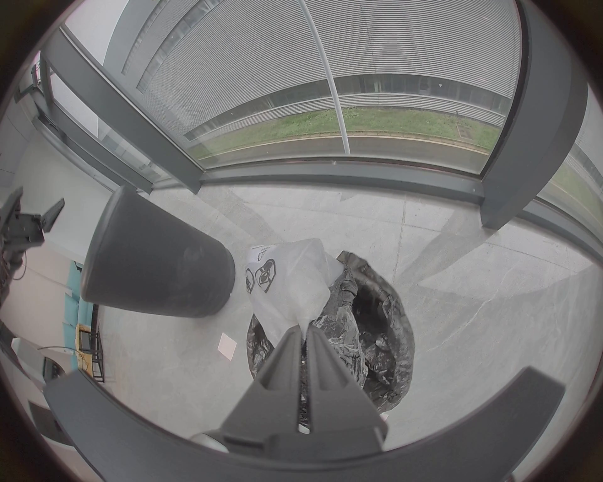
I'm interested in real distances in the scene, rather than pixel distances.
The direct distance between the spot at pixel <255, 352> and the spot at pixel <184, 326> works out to 0.63 meters.
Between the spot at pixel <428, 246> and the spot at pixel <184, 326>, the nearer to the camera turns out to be the spot at pixel <428, 246>.
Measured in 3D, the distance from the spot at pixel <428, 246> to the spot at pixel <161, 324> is 1.24 meters.
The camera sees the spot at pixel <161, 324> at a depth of 0.66 meters.
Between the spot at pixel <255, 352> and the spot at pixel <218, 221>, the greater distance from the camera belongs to the spot at pixel <218, 221>.
